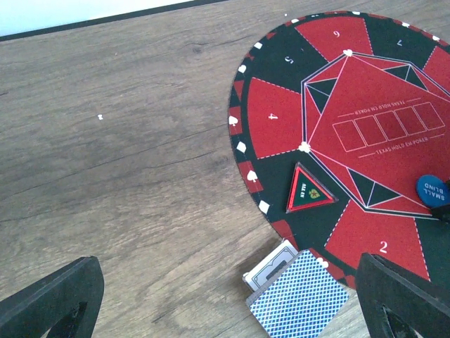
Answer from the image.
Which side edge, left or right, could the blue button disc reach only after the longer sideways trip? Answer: left
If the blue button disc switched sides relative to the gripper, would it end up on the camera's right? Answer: no
